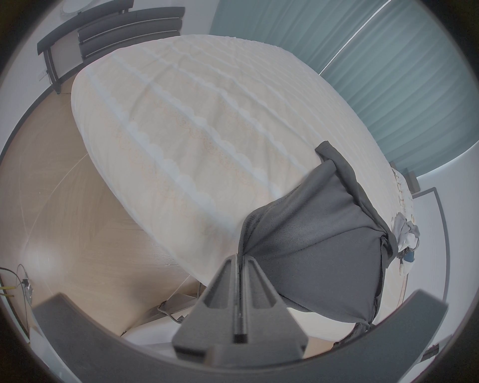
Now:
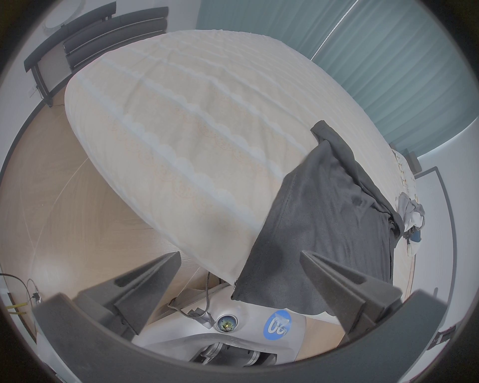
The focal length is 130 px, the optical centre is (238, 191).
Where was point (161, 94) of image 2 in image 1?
[169, 103]
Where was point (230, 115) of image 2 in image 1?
[236, 132]
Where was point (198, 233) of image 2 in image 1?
[196, 250]
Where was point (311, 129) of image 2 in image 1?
[316, 149]
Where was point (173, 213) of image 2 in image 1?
[172, 230]
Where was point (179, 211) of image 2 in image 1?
[179, 229]
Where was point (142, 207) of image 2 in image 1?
[142, 220]
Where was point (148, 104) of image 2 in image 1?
[154, 113]
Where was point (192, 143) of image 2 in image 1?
[196, 160]
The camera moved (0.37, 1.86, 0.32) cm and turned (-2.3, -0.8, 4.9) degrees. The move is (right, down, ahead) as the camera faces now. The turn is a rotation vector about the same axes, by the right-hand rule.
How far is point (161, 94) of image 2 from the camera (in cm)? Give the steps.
Same point in image 1: (169, 103)
Lens distortion: too large to triangulate
Depth ≈ 15.0 cm
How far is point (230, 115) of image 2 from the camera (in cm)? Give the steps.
Same point in image 1: (236, 132)
Lens distortion: too large to triangulate
Depth ≈ 17.6 cm
